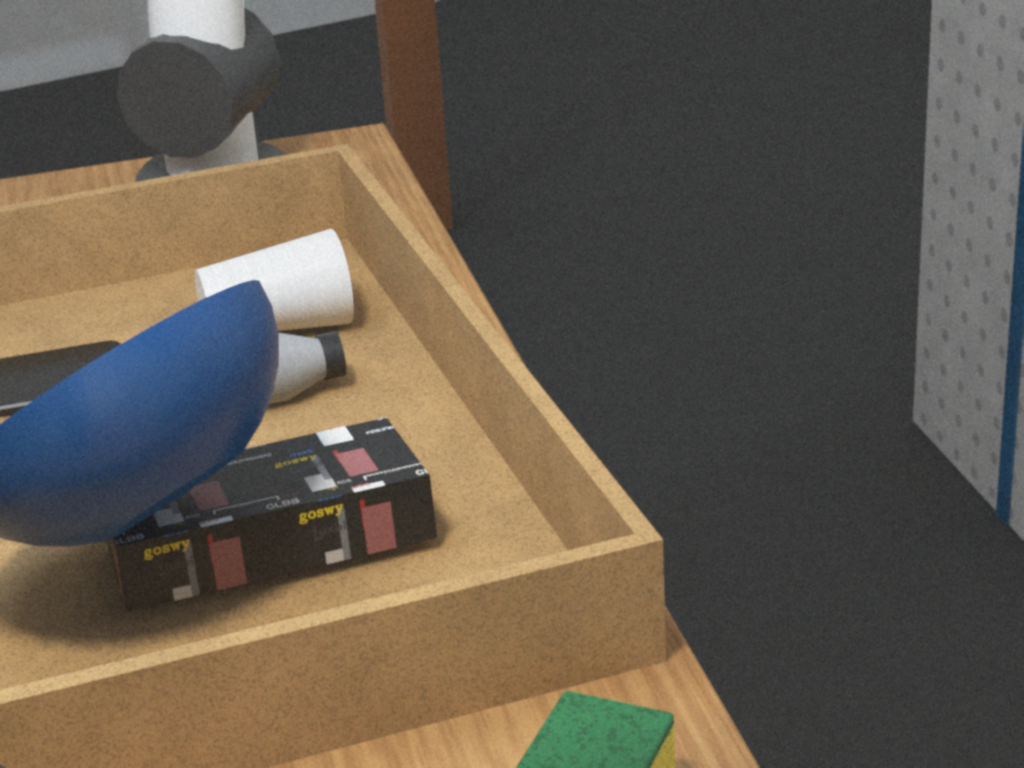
Depth estimate for the bowl at (140, 423), please.
1) 0.94 m
2) 0.20 m
3) 0.44 m
4) 2.01 m

1

Depth estimate for the cup at (292, 280), please.
1) 0.83 m
2) 1.32 m

2

Depth estimate for the box at (279, 515), please.
1) 0.73 m
2) 1.54 m
3) 1.06 m
4) 0.50 m

3

Depth estimate for point (548, 385), please.
1) 5.83 m
2) 2.90 m

2

